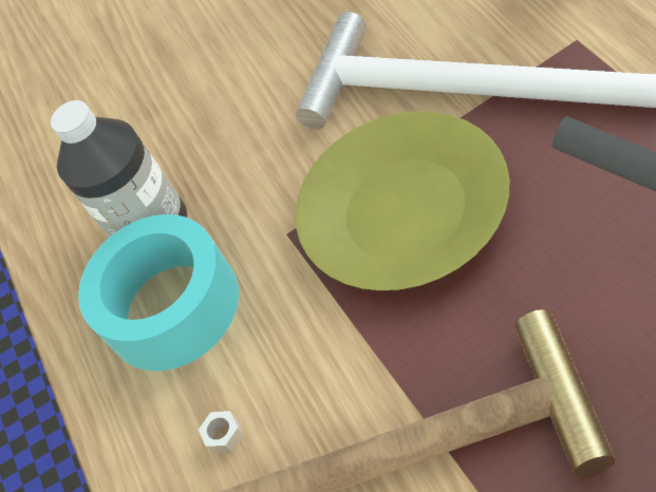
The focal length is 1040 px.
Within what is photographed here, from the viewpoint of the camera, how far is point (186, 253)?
81.6 centimetres

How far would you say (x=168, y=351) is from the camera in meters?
0.765

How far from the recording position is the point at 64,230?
0.898m

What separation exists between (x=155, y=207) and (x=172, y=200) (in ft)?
0.076

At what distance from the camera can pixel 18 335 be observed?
183.5 cm

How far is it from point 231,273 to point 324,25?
27.4 cm

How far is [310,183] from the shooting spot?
82.1cm

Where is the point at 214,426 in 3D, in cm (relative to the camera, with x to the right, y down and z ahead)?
(-8.0, 12.8, 74.0)

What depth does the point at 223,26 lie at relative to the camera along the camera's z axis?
987 millimetres

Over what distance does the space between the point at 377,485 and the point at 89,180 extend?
0.308 metres

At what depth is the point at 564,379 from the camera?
65.9 centimetres

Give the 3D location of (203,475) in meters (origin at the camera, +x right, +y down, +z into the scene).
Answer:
(-0.087, 0.160, 0.728)

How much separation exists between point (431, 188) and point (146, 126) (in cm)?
28.8

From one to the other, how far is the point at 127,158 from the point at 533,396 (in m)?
0.346

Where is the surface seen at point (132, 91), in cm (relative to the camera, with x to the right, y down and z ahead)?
(-18.2, -14.4, 97.3)

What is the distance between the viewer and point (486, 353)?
715mm

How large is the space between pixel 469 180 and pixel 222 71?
0.282m

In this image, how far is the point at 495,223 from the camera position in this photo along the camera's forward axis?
0.747 m
